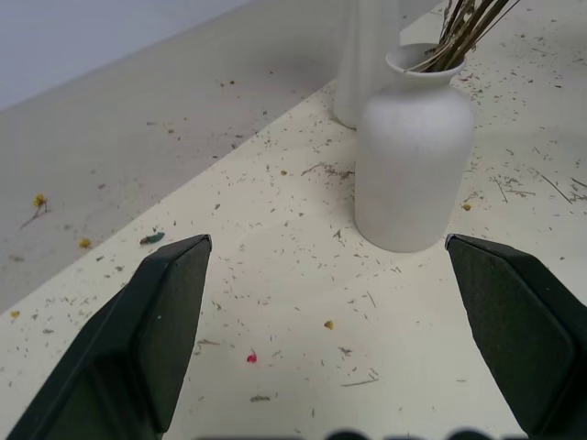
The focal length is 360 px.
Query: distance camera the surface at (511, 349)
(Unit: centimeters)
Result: 7.5 cm
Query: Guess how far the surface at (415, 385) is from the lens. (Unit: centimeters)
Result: 21.3 cm
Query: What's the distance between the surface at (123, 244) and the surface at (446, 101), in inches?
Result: 10.7 in
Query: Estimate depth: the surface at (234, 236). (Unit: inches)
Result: 12.1 in
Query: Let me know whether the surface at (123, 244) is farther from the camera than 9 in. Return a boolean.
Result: true
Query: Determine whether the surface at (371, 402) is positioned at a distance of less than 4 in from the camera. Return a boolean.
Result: false
